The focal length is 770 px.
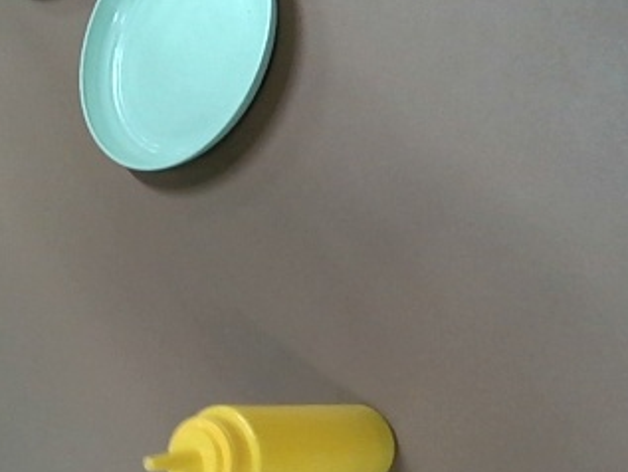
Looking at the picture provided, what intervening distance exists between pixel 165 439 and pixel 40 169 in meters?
0.284

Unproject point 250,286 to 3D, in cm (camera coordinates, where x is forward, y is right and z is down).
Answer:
(52.6, -4.4, 3.5)

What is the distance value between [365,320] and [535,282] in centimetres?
10.6

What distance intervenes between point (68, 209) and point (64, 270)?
0.053 meters

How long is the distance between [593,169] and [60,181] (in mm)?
446

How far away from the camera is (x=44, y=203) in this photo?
0.669 m

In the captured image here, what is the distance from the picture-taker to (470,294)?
1.436 ft

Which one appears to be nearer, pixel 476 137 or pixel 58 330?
pixel 476 137

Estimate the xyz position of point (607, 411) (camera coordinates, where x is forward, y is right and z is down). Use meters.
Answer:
(0.388, 0.145, 0.088)

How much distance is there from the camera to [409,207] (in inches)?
18.44

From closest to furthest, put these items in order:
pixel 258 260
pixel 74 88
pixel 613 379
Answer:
pixel 613 379 → pixel 258 260 → pixel 74 88

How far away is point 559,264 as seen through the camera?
16.27 inches

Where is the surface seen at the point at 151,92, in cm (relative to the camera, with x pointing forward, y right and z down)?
(60.3, -12.9, -11.3)

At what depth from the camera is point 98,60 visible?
629 millimetres

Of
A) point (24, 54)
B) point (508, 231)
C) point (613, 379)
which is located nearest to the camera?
point (613, 379)

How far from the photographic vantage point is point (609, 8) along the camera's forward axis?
1.382ft

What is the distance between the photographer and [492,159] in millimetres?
444

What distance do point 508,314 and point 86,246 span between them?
361mm

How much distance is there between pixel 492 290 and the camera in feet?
1.415

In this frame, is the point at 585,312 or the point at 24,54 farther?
the point at 24,54

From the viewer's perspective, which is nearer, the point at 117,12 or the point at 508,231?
the point at 508,231

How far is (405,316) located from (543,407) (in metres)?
0.094

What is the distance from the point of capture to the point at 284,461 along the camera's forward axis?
0.358 m
